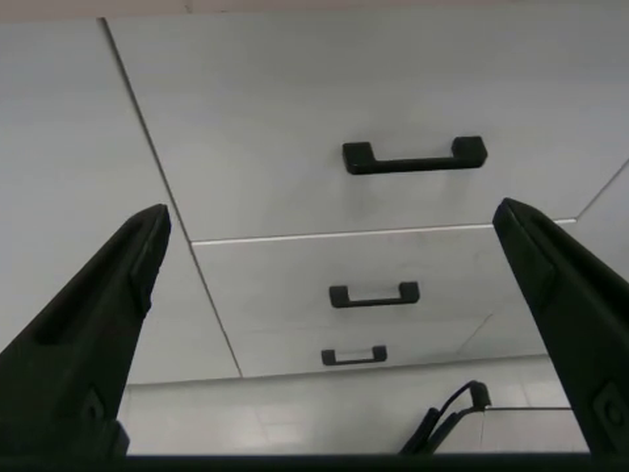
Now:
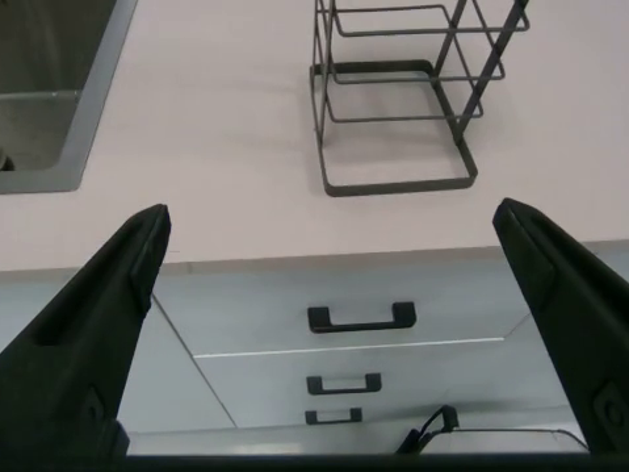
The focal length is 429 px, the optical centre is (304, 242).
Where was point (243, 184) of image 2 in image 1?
out of view
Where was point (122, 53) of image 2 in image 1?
out of view
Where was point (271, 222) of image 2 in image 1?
out of view
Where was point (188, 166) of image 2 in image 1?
out of view
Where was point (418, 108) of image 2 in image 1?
out of view
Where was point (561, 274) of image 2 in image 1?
on the gripper
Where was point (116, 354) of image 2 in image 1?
on the gripper
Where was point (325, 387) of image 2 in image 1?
[349, 307]
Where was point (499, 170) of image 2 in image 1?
out of view
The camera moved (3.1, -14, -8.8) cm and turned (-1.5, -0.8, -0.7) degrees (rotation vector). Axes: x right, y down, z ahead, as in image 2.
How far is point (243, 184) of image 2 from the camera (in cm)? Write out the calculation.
Match in image 1: out of view, so can't triangulate
Estimated depth ≈ 33.4 cm
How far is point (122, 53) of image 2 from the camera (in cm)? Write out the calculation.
Match in image 1: out of view, so can't triangulate
Estimated depth ≈ 43.5 cm
